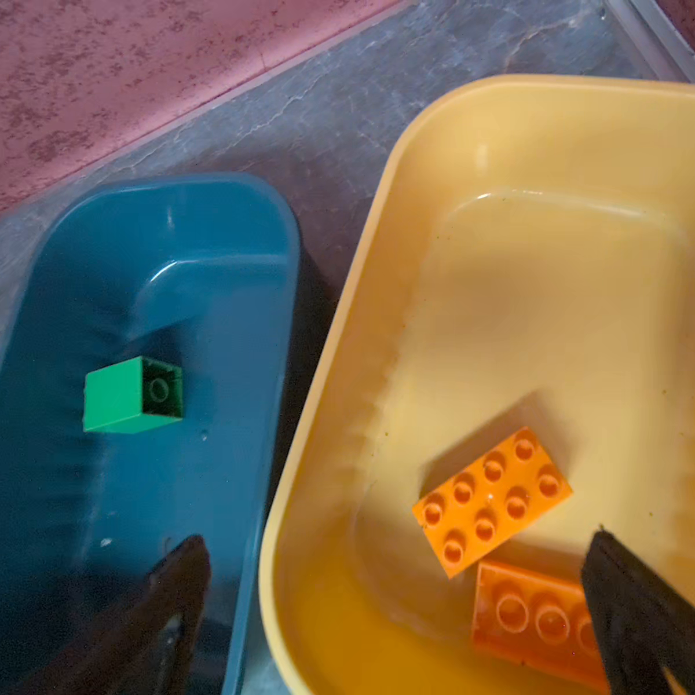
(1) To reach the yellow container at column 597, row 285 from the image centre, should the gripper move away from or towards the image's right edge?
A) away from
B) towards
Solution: B) towards
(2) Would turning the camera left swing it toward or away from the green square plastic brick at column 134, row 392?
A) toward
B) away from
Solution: A) toward
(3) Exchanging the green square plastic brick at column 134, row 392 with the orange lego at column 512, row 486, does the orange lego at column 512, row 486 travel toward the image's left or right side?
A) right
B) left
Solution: B) left
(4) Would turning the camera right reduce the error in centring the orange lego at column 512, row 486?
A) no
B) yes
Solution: B) yes
